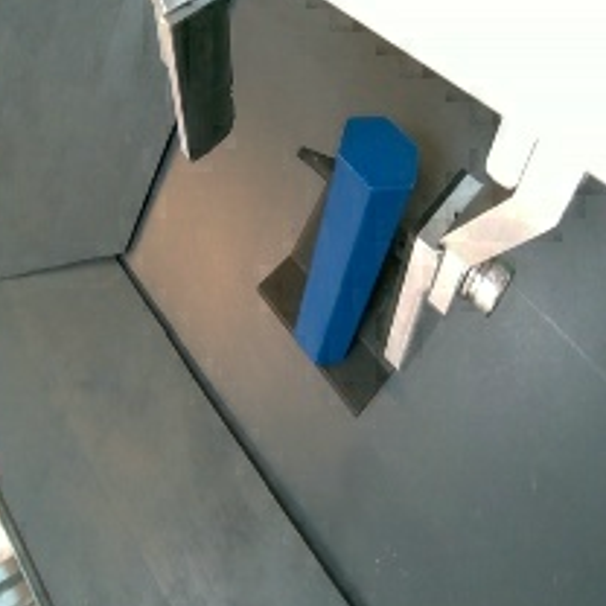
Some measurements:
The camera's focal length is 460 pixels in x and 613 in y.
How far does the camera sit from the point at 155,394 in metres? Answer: ~0.467 m
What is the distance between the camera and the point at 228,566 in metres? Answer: ~0.413 m
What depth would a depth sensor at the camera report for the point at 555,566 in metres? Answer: ~0.341 m
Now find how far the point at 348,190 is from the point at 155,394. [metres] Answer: ~0.297 m
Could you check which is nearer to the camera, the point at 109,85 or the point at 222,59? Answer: the point at 222,59
